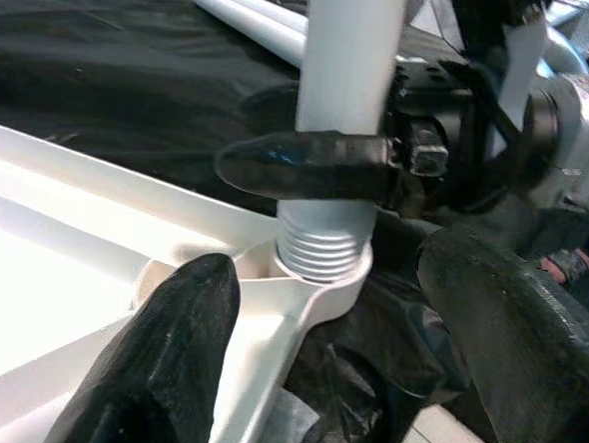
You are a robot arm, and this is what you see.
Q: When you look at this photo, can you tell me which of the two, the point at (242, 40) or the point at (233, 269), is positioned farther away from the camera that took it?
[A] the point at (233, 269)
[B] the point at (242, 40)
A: B
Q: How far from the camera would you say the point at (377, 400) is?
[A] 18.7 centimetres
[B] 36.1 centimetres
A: A
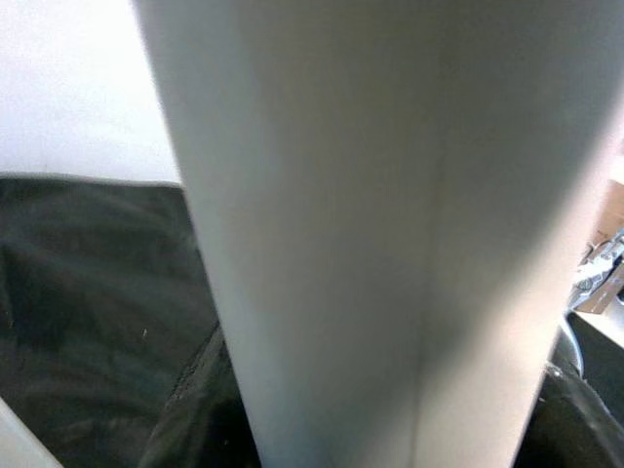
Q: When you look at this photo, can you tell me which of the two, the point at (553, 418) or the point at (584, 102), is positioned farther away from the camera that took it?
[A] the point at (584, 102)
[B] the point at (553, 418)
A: B
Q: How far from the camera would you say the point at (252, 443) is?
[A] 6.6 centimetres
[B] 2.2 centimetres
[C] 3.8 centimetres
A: A
